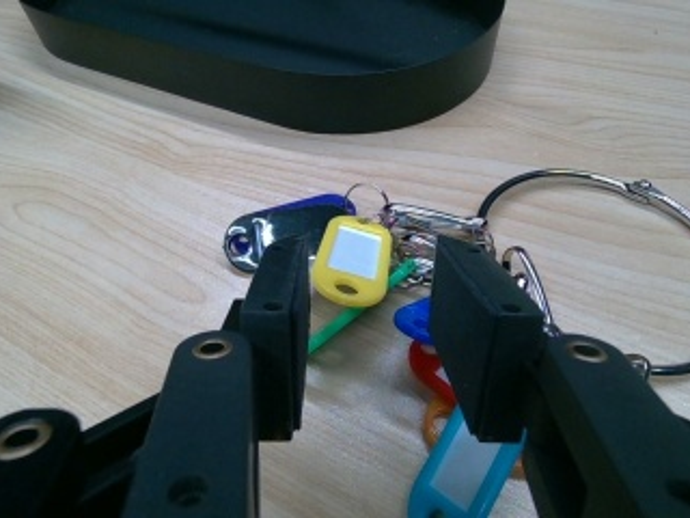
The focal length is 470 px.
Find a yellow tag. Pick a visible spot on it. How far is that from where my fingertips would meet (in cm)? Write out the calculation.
Where the fingertips would meet: at (370, 286), depth: about 11.2 cm
Yellow tag: at (354, 249), depth: about 14.2 cm
Ahead = object depth - fingertip depth = 14.2 - 11.2 = 3.0 cm
Right of the fingertips: about -0.2 cm
Down from the fingertips: about -0.9 cm
Distance = sqrt(ahead^2 + right^2 + down^2) = sqrt(3.0^2 + (-0.2)^2 + (-0.9)^2) = 3.1 cm
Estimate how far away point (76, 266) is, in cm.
17.5
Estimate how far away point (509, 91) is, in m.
0.229
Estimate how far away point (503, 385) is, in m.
0.074
